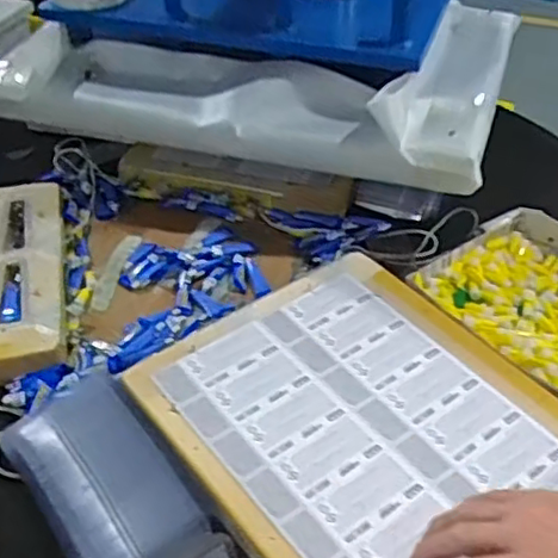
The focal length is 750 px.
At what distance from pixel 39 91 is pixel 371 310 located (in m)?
0.456

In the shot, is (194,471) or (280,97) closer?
(194,471)

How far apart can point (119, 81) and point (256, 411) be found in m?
0.452

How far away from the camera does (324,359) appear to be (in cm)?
69.2

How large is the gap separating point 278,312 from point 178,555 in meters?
0.255

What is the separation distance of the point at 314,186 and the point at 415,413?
0.343 m

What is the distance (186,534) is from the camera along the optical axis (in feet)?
1.910

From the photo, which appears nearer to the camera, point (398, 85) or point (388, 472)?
point (388, 472)

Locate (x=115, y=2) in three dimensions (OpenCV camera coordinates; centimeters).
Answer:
(-18.3, -30.9, 86.3)

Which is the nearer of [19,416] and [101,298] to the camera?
[19,416]

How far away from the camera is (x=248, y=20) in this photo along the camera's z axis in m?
0.824

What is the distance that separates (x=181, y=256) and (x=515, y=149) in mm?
507

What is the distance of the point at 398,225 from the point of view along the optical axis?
0.885m

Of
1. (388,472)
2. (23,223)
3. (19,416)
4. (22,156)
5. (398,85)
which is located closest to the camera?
(388,472)

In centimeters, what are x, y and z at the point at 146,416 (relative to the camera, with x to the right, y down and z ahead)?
(-11.5, 11.9, 65.1)

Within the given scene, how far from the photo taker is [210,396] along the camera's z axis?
66.4cm

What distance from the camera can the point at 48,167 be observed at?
0.993 meters

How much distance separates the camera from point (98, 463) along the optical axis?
0.632m

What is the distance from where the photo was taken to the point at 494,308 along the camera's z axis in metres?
0.771

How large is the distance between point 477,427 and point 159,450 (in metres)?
0.270

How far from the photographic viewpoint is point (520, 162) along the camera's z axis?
3.373 ft

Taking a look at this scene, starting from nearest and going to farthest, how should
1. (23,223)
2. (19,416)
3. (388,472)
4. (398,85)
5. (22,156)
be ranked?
1. (388,472)
2. (19,416)
3. (398,85)
4. (23,223)
5. (22,156)

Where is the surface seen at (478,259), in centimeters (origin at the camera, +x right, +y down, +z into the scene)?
(22.3, -2.2, 82.1)
